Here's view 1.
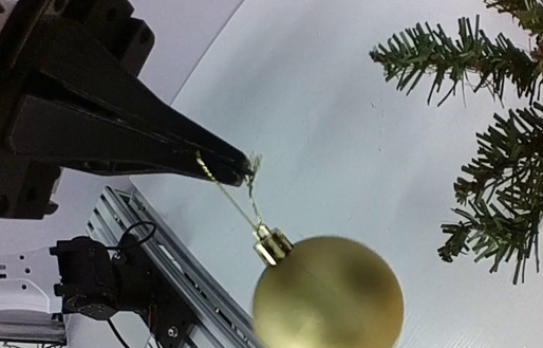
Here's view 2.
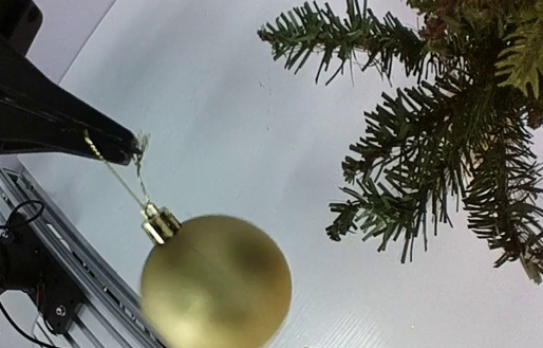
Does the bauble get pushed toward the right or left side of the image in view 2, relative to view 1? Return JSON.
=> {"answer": "left"}
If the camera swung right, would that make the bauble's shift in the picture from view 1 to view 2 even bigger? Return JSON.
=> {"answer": "yes"}
